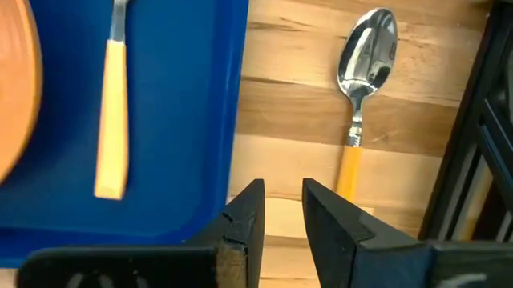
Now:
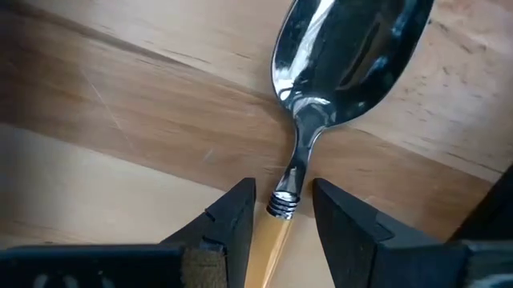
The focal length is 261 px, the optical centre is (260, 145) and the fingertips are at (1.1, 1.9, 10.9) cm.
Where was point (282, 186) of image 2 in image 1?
[351, 131]
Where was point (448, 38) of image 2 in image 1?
[409, 44]
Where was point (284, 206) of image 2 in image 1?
[355, 140]
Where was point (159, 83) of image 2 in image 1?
[285, 94]
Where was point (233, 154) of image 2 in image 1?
[323, 122]
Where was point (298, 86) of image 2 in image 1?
[349, 80]
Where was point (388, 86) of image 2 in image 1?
[389, 70]
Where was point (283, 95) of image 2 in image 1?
[343, 86]
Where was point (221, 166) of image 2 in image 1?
[319, 130]
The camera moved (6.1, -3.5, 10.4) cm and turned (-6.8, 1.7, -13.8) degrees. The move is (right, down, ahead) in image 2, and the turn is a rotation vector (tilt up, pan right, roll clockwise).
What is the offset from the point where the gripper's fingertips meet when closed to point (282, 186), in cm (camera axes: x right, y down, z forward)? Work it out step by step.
Same point in image 1: (351, 131)
Lens distortion: small
With the camera's turn undone = (351, 131) rotated by (6.8, -1.7, 13.8) degrees = (348, 122)
Parallax in x = 348 - 282 = 66 px
Pixels from centre = 348 - 260 = 88 px
Depth = (focal length * move right - pixels from centre * move ahead) / parallax = (261 * 6.1 - 88 * 10.4) / 66 = (1592.1 - 915.2) / 66 = 676.9 / 66 = 10.3 cm
Right of the camera = (x - centre x) * depth / focal length = (282 - 260) * 10.3 / 261 = 0.9 cm
Down from the camera = (y - centre y) * depth / focal length = (186 - 145) * 10.3 / 261 = 1.6 cm
Offset = (right, down, depth) - fingertips = (0.9, 1.6, 10.3) - (1.1, 1.9, 10.9) = (-0.2, -0.3, -0.6) cm
Is that point where the fingertips would close? yes
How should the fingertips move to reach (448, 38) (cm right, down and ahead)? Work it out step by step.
Same point in image 1: (409, 44)
Lens distortion: small, but there's too little parallax to triangulate reliably
Estimated depth ≈ 9.2 cm
Right of the camera = (x - centre x) * depth / focal length = (448 - 260) * 9.2 / 261 = 6.6 cm
Down from the camera = (y - centre y) * depth / focal length = (38 - 145) * 9.2 / 261 = -3.8 cm
Offset = (right, down, depth) - fingertips = (6.6, -3.8, 9.2) - (1.1, 1.9, 10.9) = (5.5, -5.7, -1.7) cm
Is that point where the fingertips would close? no
